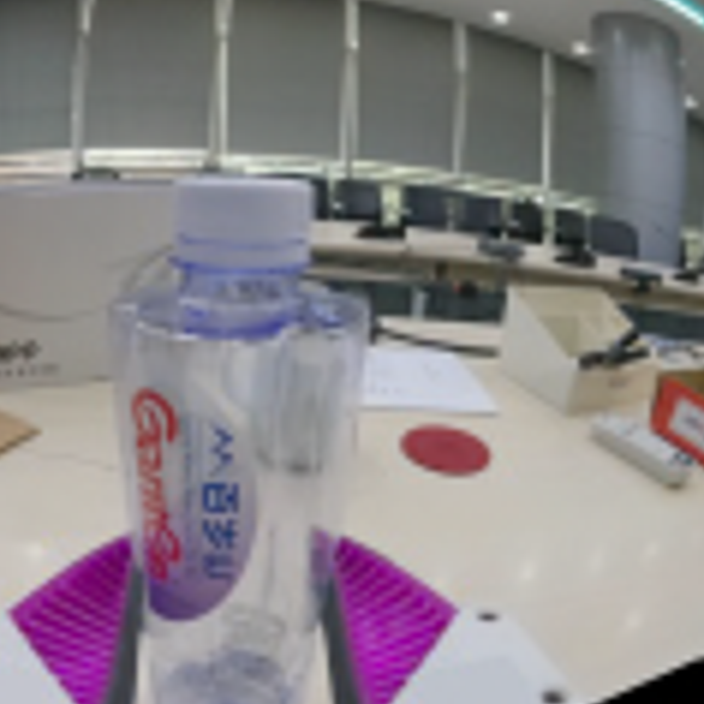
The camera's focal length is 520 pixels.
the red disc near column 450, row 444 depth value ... 51 centimetres
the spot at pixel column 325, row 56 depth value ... 488 centimetres
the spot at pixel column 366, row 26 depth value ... 490 centimetres
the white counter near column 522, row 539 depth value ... 37 centimetres
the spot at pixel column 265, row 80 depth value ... 478 centimetres
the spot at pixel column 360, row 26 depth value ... 488 centimetres
